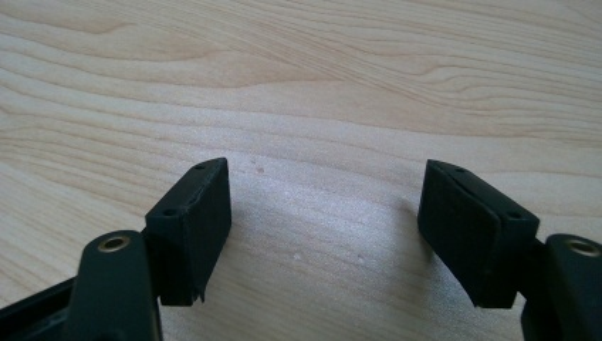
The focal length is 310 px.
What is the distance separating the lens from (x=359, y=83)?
136 millimetres

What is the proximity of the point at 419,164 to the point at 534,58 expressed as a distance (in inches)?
3.41

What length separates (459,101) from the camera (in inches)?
5.15

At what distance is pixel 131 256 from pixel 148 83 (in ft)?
0.331

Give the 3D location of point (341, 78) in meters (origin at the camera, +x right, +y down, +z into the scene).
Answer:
(0.018, -0.041, 0.137)

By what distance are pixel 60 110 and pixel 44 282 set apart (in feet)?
0.234

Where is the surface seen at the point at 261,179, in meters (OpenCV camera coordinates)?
(-0.014, 0.003, 0.113)

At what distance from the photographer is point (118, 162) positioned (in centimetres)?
11.6

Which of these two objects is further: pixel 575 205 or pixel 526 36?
pixel 526 36

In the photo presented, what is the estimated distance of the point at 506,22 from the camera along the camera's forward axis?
0.157 meters

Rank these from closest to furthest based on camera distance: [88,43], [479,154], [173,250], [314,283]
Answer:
[173,250] < [314,283] < [479,154] < [88,43]

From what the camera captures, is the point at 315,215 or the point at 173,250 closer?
the point at 173,250

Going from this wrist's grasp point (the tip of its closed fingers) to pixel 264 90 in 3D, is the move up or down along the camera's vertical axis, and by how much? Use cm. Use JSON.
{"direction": "up", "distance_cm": 4.1}

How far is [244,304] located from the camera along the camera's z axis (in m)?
0.092

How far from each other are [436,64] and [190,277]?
13.5 cm

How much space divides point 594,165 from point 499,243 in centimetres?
9.0

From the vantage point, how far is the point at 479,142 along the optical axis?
121 mm

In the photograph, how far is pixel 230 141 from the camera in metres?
0.121

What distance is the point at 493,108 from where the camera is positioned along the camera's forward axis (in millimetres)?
129

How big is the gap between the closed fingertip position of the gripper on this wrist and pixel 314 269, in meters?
0.029

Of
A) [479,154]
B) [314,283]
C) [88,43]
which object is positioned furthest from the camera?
[88,43]

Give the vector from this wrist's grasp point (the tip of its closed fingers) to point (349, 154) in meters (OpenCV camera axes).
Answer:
(0.010, -0.013, 0.005)

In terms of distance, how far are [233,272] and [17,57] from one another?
14.6cm

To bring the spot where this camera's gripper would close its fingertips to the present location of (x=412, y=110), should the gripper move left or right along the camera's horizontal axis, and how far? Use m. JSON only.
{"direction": "right", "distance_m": 0.038}

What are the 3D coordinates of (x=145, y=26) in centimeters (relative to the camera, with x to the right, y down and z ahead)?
(-7.8, -7.2, 15.4)

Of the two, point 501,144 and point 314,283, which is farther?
point 501,144

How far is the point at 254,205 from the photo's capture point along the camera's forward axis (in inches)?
4.24
